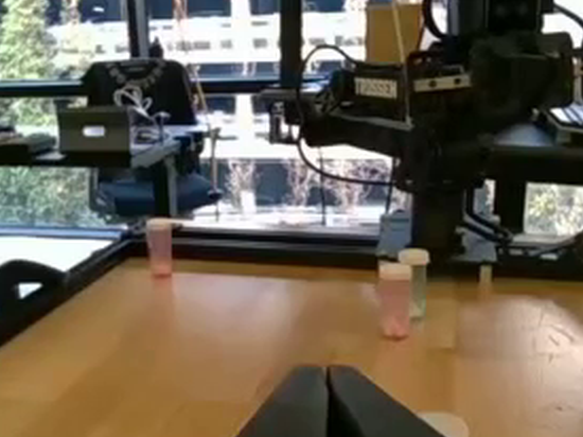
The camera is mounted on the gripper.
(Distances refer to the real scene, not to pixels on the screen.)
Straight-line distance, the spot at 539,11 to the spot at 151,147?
5.0 feet

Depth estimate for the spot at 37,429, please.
1.5 feet

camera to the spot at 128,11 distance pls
10.3 feet

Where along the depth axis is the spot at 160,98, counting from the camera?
8.2 feet

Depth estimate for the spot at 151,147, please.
6.6 feet

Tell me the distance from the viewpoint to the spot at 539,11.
2.0 feet

